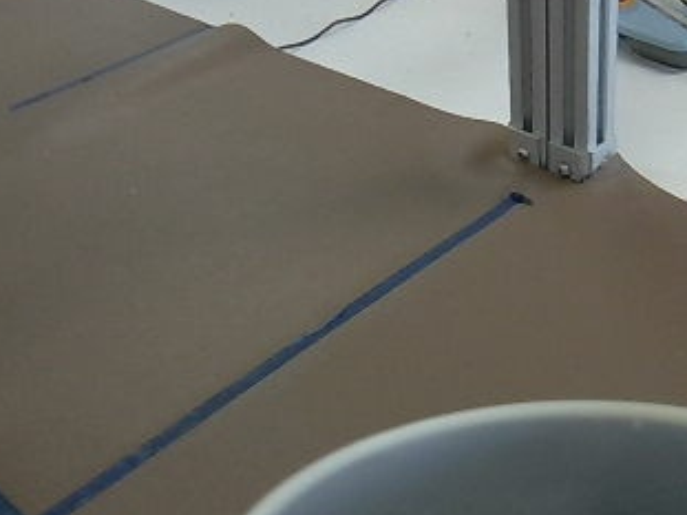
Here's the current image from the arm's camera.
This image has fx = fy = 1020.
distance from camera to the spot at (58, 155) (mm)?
Looks like 766 millimeters.
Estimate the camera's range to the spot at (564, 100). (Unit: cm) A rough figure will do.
60 centimeters from the camera.
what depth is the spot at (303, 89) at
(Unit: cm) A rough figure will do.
It's roughly 81 centimeters from the lens.
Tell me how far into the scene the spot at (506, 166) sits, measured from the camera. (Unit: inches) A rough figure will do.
Estimated at 26 inches.
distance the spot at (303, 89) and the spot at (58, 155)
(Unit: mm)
approx 187 millimeters
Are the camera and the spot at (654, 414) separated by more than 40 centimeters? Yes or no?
no
